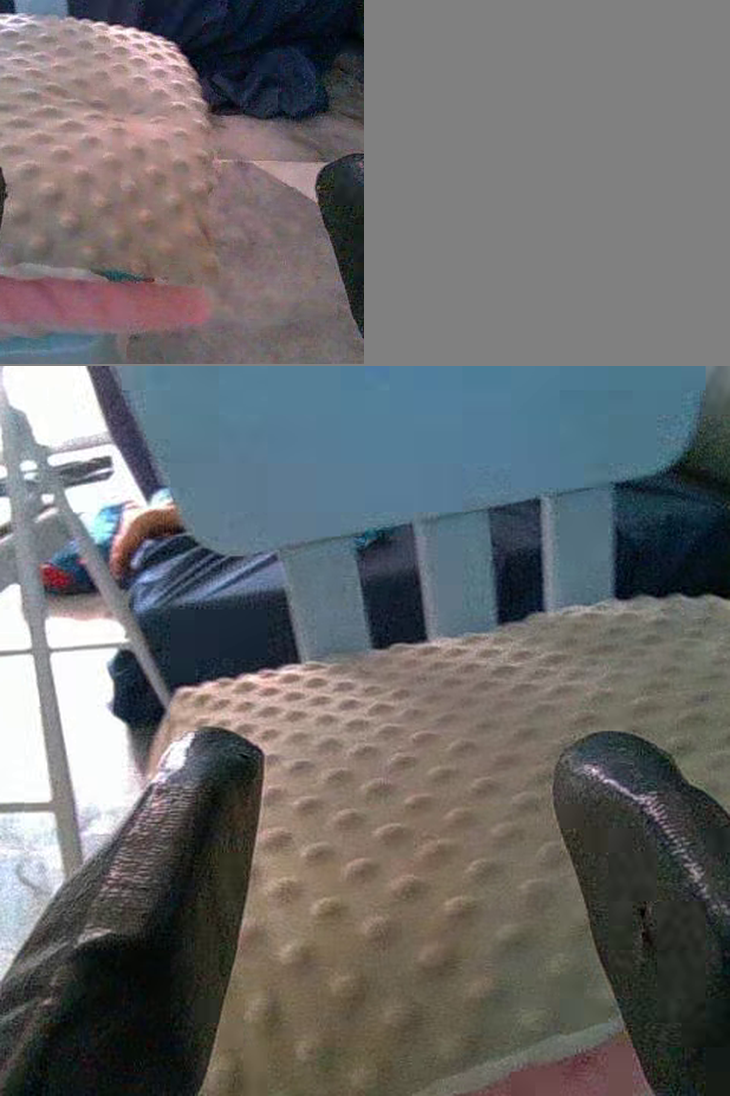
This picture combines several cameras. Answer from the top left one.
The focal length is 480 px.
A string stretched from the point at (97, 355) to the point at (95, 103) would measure 0.168 m.
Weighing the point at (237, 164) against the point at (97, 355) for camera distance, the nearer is the point at (97, 355).
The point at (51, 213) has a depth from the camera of 0.232 m.
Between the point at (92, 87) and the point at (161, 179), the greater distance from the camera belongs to the point at (92, 87).
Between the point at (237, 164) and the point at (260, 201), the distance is 0.077 m.
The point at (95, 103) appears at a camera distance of 0.289 m.
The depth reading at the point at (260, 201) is 0.789 m.
